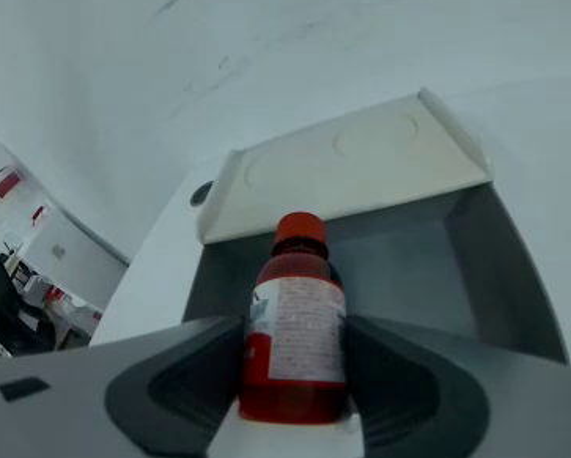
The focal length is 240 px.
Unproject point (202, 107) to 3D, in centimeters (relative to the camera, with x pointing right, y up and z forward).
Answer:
(-15.7, 22.2, 39.4)

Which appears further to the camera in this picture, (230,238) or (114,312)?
(114,312)

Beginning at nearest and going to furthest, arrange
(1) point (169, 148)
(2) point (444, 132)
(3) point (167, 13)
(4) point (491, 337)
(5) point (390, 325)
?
(5) point (390, 325), (4) point (491, 337), (2) point (444, 132), (3) point (167, 13), (1) point (169, 148)

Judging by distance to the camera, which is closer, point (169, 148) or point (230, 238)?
point (230, 238)

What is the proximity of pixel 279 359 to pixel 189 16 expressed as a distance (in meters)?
0.438

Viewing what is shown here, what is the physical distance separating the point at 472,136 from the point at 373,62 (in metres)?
0.221

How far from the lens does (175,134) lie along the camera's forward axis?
45.4cm

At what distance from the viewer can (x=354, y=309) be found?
0.178 meters

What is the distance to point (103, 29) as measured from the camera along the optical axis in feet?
0.930

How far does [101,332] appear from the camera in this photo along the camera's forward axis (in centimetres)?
29.6

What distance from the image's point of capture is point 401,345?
2.57 inches

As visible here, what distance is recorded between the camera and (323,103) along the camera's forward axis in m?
0.343

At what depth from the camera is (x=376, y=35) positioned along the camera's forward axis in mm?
244

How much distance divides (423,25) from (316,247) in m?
0.333

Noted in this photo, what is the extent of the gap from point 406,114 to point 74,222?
130.1cm

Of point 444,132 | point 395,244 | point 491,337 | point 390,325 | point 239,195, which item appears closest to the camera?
point 390,325

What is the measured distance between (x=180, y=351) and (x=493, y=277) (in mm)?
179

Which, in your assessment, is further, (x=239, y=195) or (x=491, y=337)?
(x=239, y=195)

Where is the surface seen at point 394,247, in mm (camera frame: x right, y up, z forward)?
(92, -17, 191)

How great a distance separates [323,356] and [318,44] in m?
0.361

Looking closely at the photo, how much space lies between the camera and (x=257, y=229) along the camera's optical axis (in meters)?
0.186

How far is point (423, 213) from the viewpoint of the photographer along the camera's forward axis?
0.179 metres

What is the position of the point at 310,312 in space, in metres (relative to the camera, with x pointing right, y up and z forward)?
(0.010, -0.033, 0.093)
